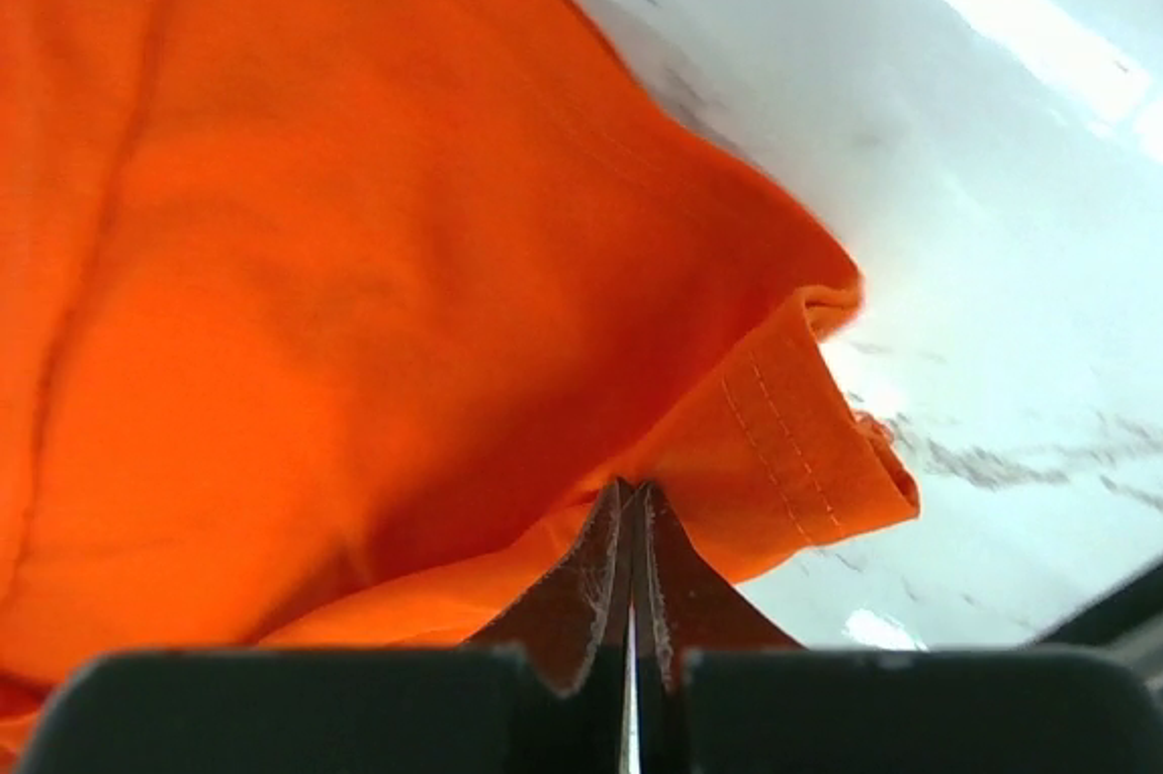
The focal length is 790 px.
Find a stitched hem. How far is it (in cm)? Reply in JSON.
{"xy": [810, 455], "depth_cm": 13.6}
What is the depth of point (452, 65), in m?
0.167
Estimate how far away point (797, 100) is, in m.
0.160
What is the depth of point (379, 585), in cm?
24.0
